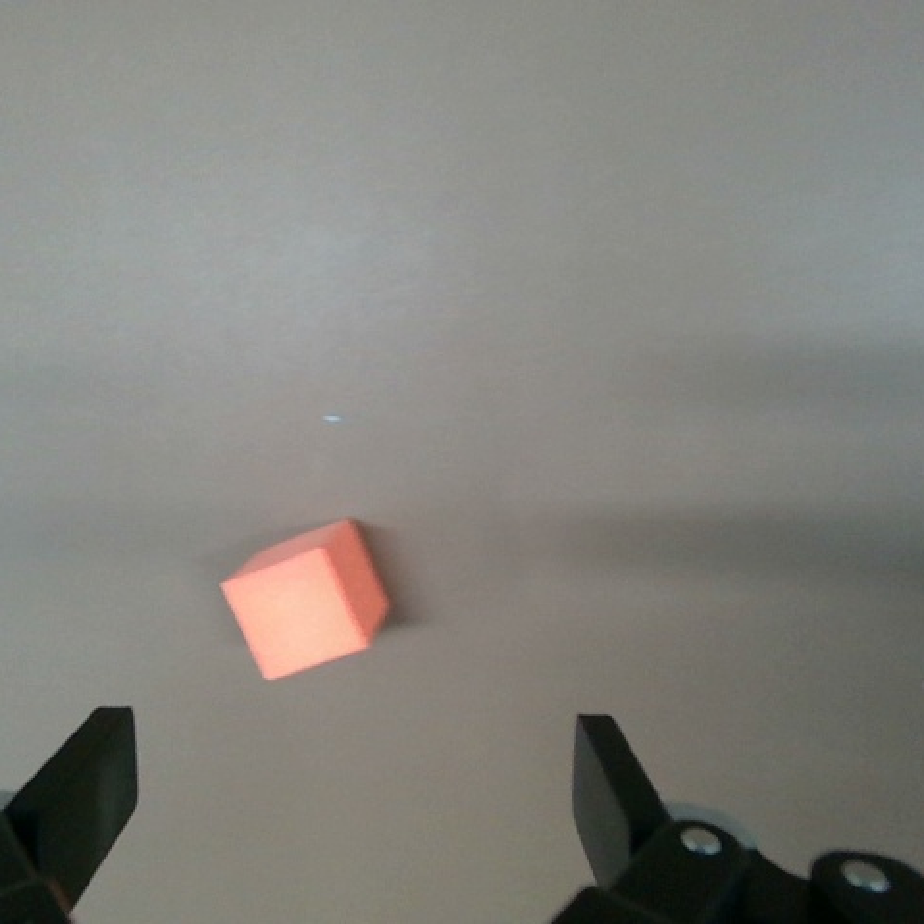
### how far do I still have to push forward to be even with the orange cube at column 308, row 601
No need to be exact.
8 in

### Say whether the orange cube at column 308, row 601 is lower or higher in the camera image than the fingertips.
higher

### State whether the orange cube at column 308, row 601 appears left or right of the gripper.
left

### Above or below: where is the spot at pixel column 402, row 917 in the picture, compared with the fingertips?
below

